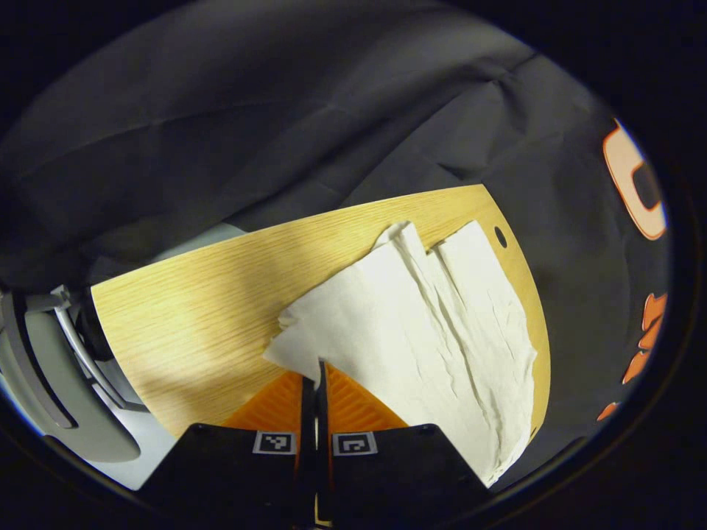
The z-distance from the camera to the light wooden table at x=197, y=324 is 12.7 cm.
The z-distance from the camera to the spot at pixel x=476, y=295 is 29.4 cm.
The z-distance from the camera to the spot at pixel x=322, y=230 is 20.5 cm.
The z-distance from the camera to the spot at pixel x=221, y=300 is 14.1 cm.
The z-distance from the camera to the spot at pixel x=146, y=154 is 24.2 cm.
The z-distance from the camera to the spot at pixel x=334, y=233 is 21.1 cm.
